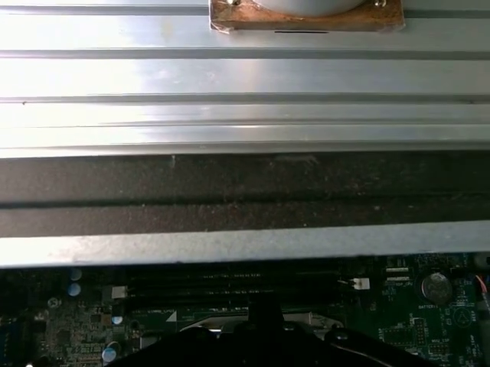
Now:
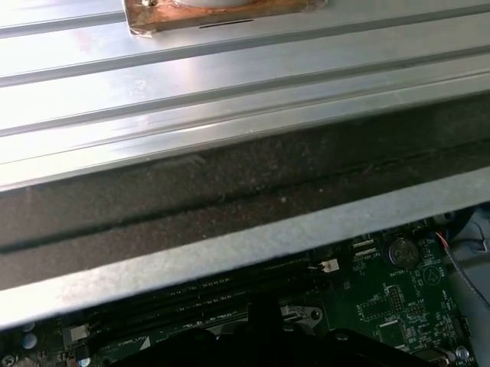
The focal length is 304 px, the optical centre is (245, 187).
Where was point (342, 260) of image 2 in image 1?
[373, 281]
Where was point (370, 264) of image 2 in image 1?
[401, 291]
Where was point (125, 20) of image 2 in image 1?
[208, 14]
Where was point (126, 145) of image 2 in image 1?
[187, 130]
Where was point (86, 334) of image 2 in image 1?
[124, 295]
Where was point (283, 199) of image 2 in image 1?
[377, 207]
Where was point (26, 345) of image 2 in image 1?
[71, 292]
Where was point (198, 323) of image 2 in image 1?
[224, 309]
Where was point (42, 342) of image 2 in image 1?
[83, 293]
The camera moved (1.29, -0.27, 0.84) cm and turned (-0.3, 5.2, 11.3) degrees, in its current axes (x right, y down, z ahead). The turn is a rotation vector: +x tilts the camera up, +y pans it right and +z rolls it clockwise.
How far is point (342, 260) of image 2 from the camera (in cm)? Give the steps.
Match in image 1: (373, 281)
Lens distortion: small
With the camera's turn undone = (373, 281) rotated by (0.3, -5.2, -11.3) degrees = (357, 253)
Parallax in x = 357 - 342 = 15 px
Pixels from centre = 357 - 245 = 112 px
Depth = (focal length · move right - pixels from centre · move ahead) / parallax = (304 · 1.29 - 112 · 0.84) / 15 = (392.16 - 94.08) / 15 = 298.08 / 15 = 19.9 cm
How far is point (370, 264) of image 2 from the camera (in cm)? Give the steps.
Match in image 1: (401, 291)
Lens distortion: small
With the camera's turn undone = (401, 291) rotated by (0.3, -5.2, -11.3) degrees = (384, 256)
Parallax in x = 384 - 370 = 14 px
Pixels from centre = 384 - 245 = 139 px
Depth = (focal length · move right - pixels from centre · move ahead) / parallax = (304 · 1.29 - 139 · 0.84) / 14 = (392.16 - 116.76) / 14 = 275.4 / 14 = 19.7 cm
